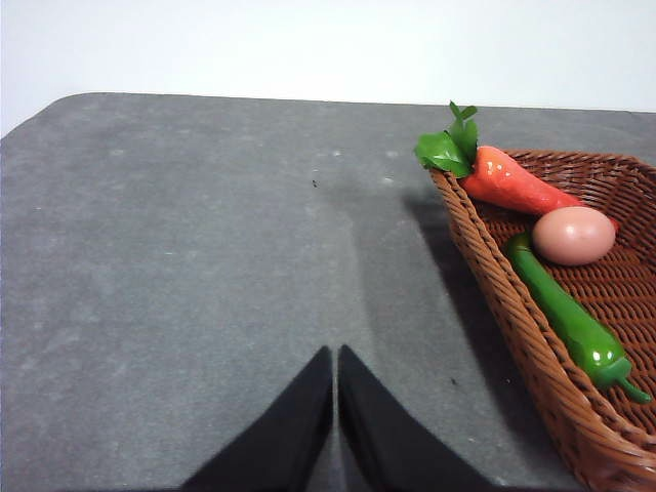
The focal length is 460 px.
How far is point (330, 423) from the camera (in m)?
0.11
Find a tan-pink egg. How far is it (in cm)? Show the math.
Position in the image: (573, 235)
Edges: (574, 206), (574, 265)
Span in pixels = 265 - 206 = 59 px
Physical span: about 4.5 cm
Depth = focal length * physical span / span in pixels = 460 * 4.5 / 59 = 35.1 cm
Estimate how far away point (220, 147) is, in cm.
54.3
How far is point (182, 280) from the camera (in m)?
0.33
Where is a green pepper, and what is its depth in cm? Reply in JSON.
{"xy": [569, 323], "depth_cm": 25.8}
